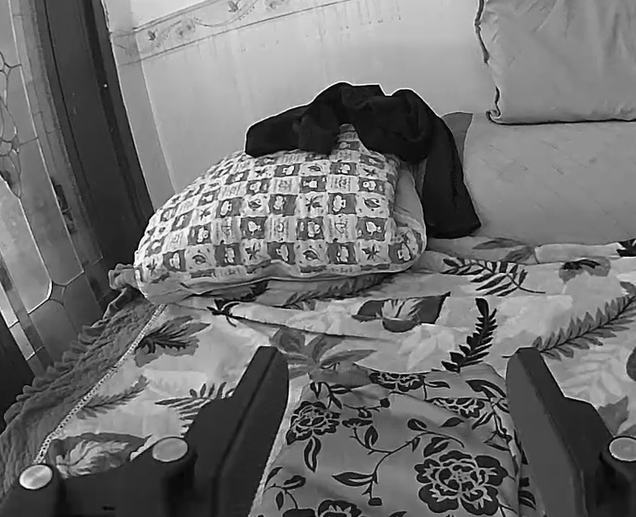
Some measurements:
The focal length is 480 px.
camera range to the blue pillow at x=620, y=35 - 67.8 cm
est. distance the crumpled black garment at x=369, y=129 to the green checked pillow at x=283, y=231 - 25.3 cm
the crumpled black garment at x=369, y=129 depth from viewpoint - 84.0 cm
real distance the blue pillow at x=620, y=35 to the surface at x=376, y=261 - 60.7 cm
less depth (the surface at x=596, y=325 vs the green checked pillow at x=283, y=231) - the surface at x=596, y=325
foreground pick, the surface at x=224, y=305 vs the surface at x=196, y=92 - the surface at x=224, y=305
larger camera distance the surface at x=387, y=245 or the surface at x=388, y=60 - the surface at x=388, y=60
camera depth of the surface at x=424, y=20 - 93.0 cm
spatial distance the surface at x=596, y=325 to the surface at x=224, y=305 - 56.7 cm
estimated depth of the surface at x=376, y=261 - 73.4 cm
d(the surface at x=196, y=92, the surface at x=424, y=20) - 65.3 cm
